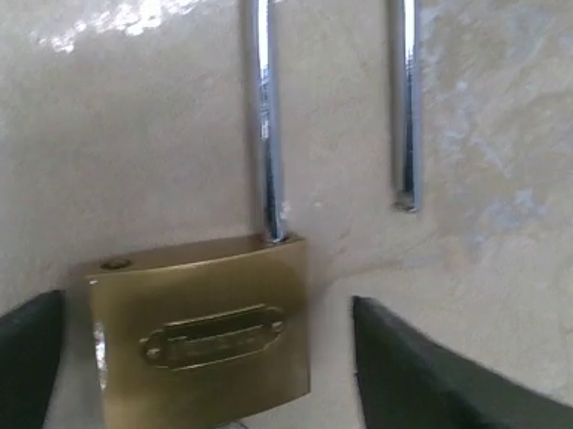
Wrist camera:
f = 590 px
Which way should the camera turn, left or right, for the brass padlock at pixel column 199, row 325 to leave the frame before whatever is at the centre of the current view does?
right

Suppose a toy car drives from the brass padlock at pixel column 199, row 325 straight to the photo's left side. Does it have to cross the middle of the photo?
no

